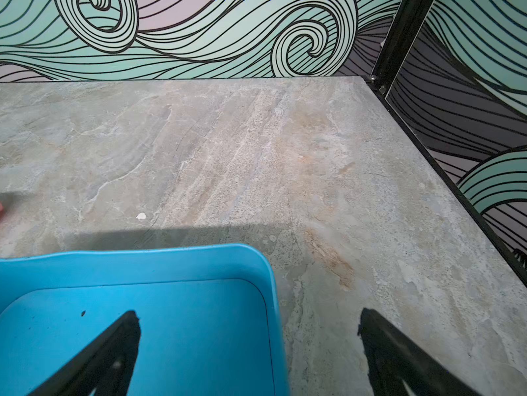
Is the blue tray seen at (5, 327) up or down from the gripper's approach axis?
down
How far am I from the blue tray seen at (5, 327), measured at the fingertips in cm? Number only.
17.1
